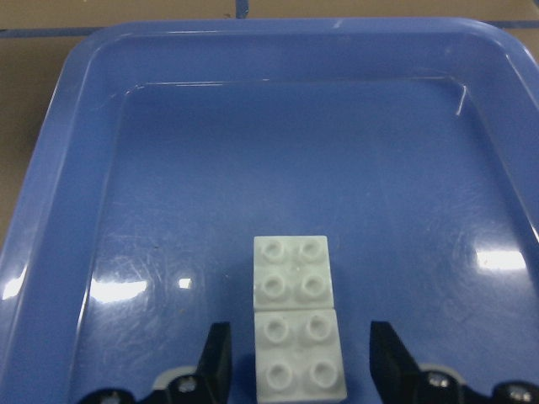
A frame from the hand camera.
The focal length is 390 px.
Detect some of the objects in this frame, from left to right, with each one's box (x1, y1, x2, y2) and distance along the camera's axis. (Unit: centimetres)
1. blue plastic tray: [0, 19, 539, 404]; 21.9 cm
2. white toy brick: [253, 236, 334, 311]; 16.4 cm
3. white toy brick: [254, 309, 347, 404]; 14.7 cm

